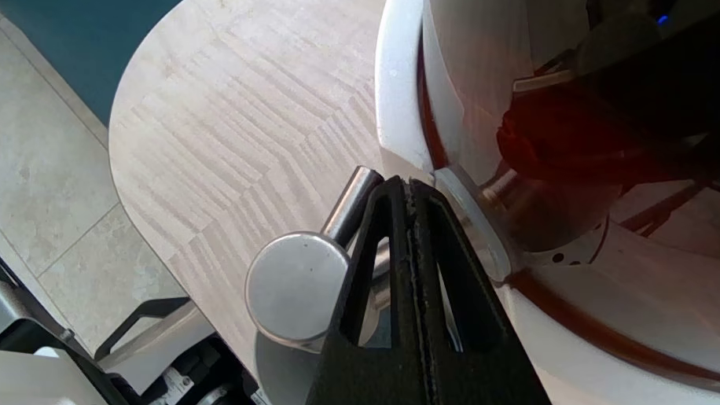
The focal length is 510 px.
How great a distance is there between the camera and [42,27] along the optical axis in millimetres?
896

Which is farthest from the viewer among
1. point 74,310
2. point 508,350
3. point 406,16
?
point 74,310

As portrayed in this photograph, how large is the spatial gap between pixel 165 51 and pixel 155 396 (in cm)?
57.9

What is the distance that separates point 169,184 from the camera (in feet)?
1.357

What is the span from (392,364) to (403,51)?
0.100 meters

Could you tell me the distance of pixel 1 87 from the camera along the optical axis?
5.121 feet

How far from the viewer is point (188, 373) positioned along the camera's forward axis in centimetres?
79.9

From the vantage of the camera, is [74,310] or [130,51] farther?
[74,310]

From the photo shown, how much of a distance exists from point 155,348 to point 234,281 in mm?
506

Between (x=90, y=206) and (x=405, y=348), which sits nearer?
(x=405, y=348)

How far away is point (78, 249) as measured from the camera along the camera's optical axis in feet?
4.382

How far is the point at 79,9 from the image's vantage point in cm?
89.2

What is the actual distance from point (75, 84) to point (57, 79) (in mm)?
834

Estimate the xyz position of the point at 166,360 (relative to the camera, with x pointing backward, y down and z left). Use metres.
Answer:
(-0.789, 0.251, 0.308)

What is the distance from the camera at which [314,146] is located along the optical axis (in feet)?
1.316

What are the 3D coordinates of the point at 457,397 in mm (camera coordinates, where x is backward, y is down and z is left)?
(-73, 29, -14)

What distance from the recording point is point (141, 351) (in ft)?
2.613

